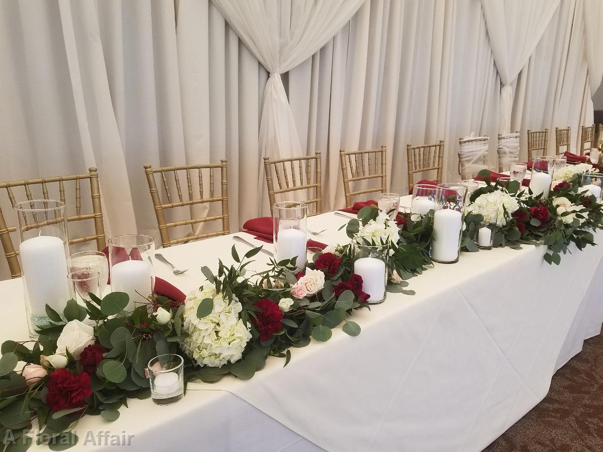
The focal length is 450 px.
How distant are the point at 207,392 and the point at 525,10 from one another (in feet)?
15.8

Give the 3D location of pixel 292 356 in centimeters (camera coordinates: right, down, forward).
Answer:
(-2, 23, 79)

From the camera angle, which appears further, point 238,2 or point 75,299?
point 238,2

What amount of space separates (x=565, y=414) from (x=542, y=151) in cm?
311

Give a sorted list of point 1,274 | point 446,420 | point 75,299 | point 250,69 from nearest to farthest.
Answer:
point 75,299, point 446,420, point 1,274, point 250,69

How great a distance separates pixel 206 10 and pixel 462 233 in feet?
6.03

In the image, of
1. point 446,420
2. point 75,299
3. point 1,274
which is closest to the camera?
point 75,299

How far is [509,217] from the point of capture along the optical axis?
4.46ft

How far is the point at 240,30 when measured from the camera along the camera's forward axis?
2.46 metres

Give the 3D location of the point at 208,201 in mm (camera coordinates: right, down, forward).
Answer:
(-389, -102, 1876)

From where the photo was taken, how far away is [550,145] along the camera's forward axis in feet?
17.8

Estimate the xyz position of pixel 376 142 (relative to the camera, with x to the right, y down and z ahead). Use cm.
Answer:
(59, -65, 349)

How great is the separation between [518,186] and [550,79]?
173 inches

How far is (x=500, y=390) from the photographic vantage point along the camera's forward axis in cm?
133

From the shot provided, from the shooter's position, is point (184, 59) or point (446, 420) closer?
point (446, 420)

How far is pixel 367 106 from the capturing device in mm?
3270

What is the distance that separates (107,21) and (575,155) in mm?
2778

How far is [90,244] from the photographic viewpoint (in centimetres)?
229

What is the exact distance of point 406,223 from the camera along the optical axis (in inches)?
50.1

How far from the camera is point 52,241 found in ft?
2.61

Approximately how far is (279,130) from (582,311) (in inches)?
70.9

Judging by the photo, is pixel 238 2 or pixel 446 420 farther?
pixel 238 2

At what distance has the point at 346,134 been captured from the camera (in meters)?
3.21
